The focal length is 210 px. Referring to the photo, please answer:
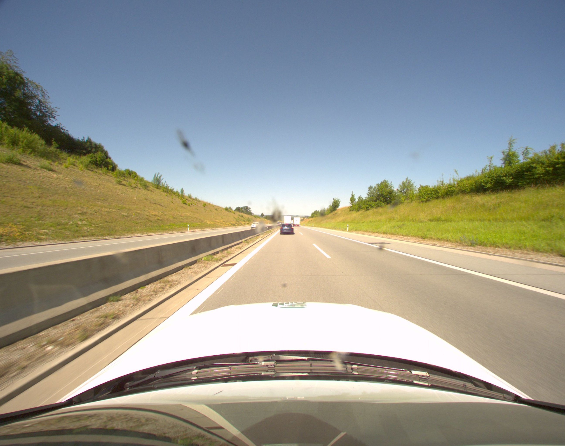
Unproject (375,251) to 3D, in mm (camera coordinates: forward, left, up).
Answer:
(10782, -4552, -1505)

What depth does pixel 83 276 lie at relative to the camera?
146 inches

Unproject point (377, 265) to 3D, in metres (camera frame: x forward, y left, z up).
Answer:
(7.22, -3.12, -1.49)

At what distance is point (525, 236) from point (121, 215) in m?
38.4

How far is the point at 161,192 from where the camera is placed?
6371 cm

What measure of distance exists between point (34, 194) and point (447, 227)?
127 ft

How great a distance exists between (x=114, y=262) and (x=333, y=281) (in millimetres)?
4947

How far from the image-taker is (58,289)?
3292 mm

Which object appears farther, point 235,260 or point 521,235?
point 521,235

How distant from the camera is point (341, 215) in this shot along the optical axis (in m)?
72.5

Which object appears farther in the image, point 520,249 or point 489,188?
point 489,188

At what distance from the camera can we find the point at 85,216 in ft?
74.8

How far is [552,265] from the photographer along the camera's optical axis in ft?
24.8

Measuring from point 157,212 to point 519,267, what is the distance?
148ft

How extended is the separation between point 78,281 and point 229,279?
2.95m

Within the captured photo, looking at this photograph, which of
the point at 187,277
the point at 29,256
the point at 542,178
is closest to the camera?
the point at 187,277

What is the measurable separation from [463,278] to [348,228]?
31.1 metres

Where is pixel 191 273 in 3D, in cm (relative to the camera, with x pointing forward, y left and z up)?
(634, 285, -153)

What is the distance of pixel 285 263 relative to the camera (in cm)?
777

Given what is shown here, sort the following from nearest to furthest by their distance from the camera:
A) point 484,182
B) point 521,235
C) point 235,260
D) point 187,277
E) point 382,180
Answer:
point 187,277 → point 235,260 → point 521,235 → point 484,182 → point 382,180

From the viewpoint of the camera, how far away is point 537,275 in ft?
19.0

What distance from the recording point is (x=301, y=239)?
1887 centimetres

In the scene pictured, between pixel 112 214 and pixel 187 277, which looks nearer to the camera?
pixel 187 277
